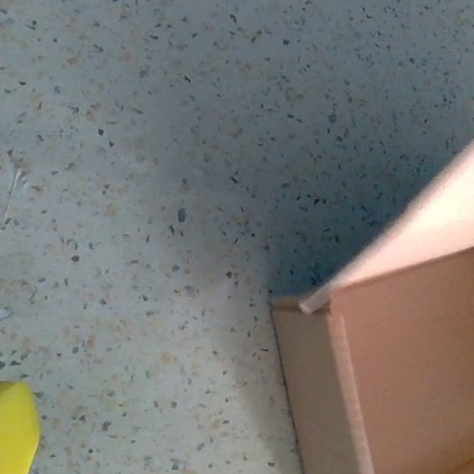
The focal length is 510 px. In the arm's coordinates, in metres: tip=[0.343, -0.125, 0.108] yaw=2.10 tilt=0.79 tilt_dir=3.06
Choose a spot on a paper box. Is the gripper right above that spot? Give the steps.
Paper box: at (464, 303)
Where the gripper would land: (126, 357)
Offset right in the picture ≈ 0.166 m
Offset up in the picture ≈ 0.019 m
Picture right, in the arm's axes = (cos(yaw), sin(yaw)) = (cos(2.10), sin(2.10)) = (-0.505, 0.863)
Picture up, in the arm's axes = (-sin(yaw), cos(yaw)) = (-0.863, -0.505)
Move = offset right × picture right + offset up × picture up = 0.166 × (-0.505, 0.863) + 0.019 × (-0.863, -0.505) = (-0.100, 0.134) m
Target = tip + move = (0.343, -0.125) + (-0.100, 0.134) = (0.243, 0.009) m
Distance to move = √((-0.100)² + 0.134²) = 0.167 m
Lined up (within 0.02 m)? 0.167 ≥ 0.02, so no
